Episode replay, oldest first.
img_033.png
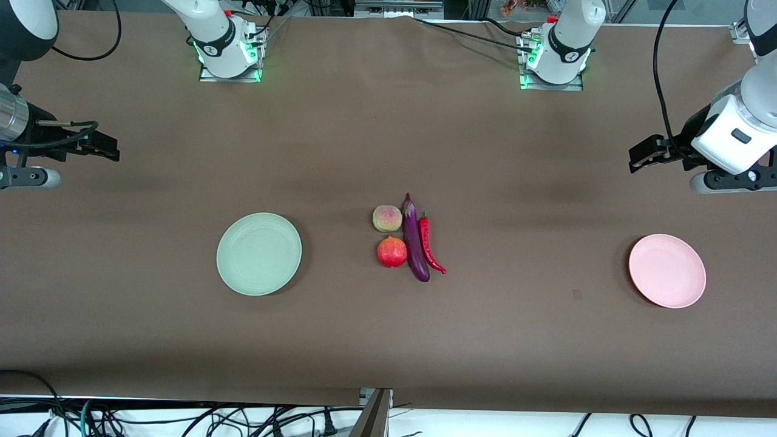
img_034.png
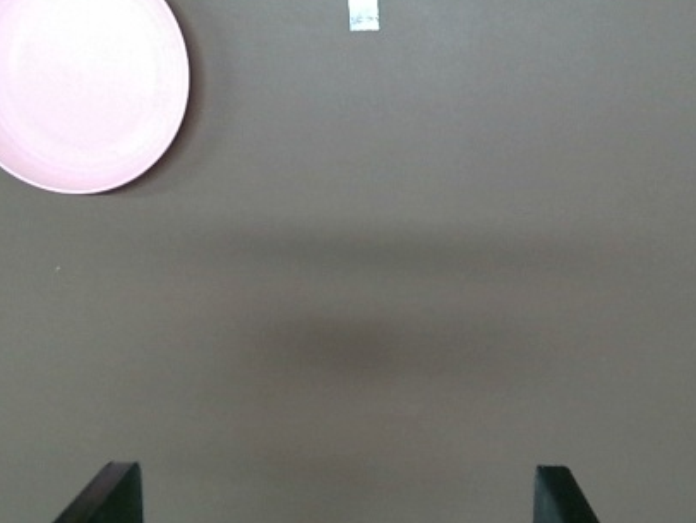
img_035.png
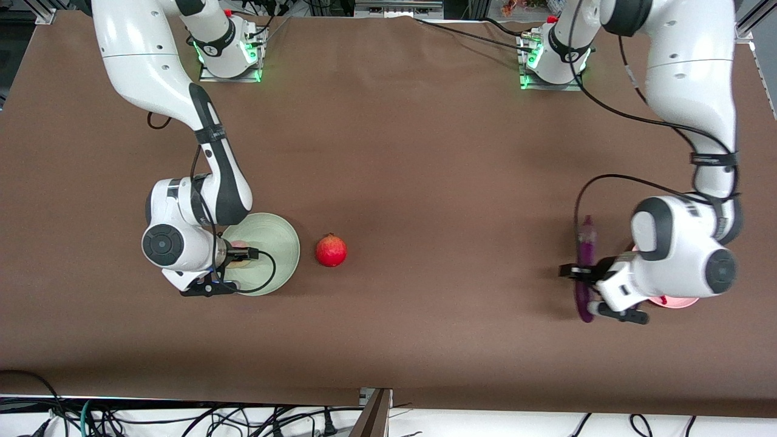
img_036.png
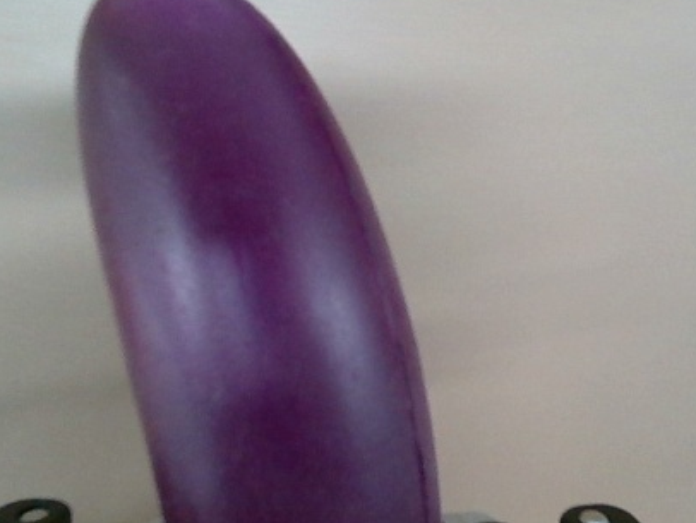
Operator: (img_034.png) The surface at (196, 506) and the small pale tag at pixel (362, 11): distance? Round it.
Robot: Looks like 48cm.
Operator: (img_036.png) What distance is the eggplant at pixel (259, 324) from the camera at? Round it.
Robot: Maybe 9cm.
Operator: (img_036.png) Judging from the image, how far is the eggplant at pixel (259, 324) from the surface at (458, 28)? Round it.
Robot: Roughly 19cm in a straight line.
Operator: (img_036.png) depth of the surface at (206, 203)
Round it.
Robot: Maybe 9cm.
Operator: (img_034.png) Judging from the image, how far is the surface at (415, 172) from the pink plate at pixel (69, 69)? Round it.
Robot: roughly 30cm
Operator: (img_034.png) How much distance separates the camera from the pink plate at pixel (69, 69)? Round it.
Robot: I'd say 56cm.
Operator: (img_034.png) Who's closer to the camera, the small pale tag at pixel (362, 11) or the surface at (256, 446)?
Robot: the small pale tag at pixel (362, 11)
